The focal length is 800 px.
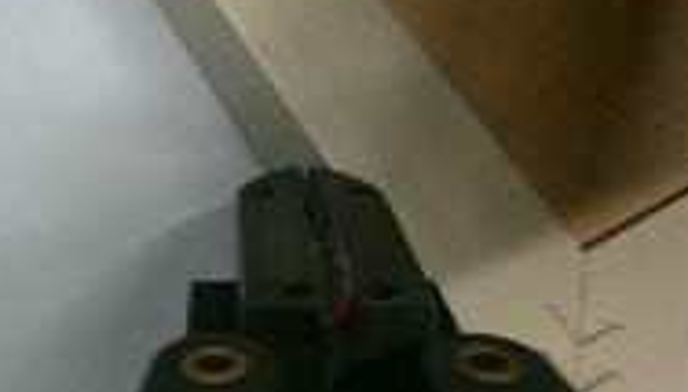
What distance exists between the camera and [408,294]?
0.253 ft

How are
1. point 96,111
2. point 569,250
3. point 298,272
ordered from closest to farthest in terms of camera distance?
point 298,272, point 569,250, point 96,111

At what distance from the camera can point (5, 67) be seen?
12.4 centimetres

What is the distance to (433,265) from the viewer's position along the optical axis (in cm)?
9.7

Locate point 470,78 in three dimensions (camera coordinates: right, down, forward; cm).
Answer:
(1.9, -1.9, 13.1)

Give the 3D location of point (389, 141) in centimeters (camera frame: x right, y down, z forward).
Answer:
(0.5, -0.7, 10.2)

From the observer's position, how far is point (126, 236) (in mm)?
115

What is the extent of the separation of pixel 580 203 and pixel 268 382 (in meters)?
0.065

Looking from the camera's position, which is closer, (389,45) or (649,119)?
(389,45)

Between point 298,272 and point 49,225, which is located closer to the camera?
point 298,272

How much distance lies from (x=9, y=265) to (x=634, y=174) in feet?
0.306

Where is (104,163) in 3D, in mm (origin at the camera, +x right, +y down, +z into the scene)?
(-37, -5, 120)

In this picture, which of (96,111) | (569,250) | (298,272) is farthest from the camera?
(96,111)

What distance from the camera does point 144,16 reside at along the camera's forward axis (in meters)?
0.134

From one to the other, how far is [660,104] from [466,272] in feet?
0.196

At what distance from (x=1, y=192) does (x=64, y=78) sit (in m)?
0.023

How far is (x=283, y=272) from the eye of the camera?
80 millimetres

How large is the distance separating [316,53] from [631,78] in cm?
6.1

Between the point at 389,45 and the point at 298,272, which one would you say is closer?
the point at 298,272

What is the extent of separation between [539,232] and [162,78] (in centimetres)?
6.5

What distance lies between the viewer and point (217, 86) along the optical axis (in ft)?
0.423

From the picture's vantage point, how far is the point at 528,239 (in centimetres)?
10.1

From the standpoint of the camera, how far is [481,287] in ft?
0.318
